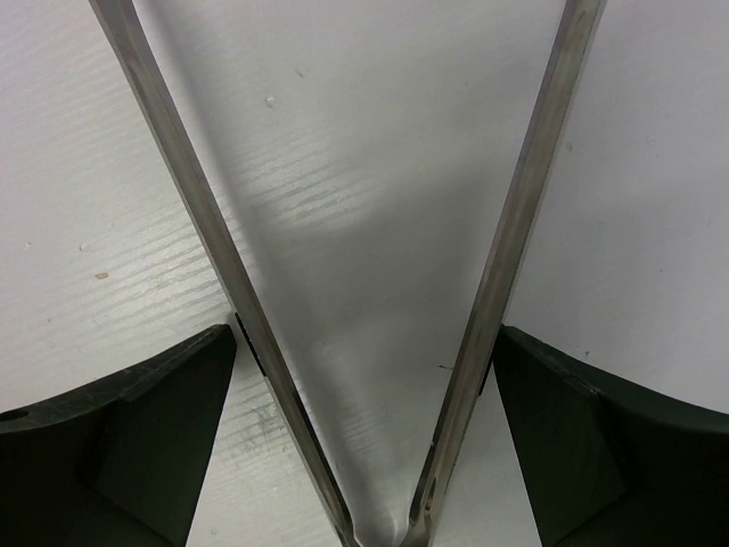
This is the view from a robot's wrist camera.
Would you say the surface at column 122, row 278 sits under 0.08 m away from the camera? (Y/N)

N

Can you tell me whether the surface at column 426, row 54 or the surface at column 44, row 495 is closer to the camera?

the surface at column 44, row 495

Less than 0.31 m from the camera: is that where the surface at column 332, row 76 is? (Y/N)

Y

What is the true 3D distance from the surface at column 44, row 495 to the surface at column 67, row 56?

0.128 m

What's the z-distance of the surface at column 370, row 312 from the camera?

0.149 m

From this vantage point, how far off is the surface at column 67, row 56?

0.135 m

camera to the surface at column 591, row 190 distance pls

0.140 m

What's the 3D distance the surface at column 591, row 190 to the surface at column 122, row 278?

0.155 m

